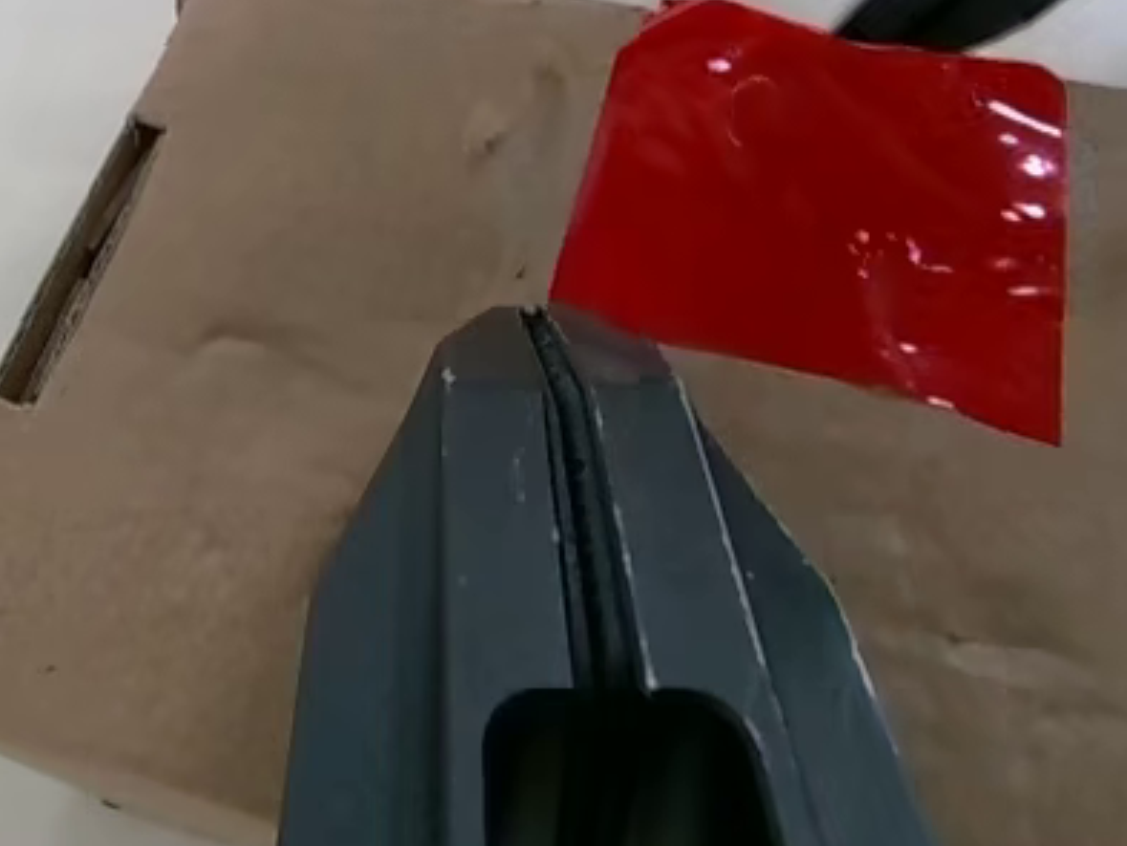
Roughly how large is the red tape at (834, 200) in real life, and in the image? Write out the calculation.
Physical span ≈ 4.7 cm
Opposite edges: (594, 138), (1066, 260)
Apparent span = √((1066 - 594)² + (260 - 138)²) = 488 px
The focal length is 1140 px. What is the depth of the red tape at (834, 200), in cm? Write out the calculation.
Distance from the camera = focal length × physical span / apparent span = 1140 × 4.7 / 488 = 11.0 cm
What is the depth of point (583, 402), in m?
0.075
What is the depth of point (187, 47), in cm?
13.0
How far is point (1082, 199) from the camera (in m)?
0.112
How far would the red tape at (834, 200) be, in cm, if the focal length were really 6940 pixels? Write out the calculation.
Distance from the camera = focal length × physical span / apparent span = 6940 × 4.7 / 488 = 66.8 cm
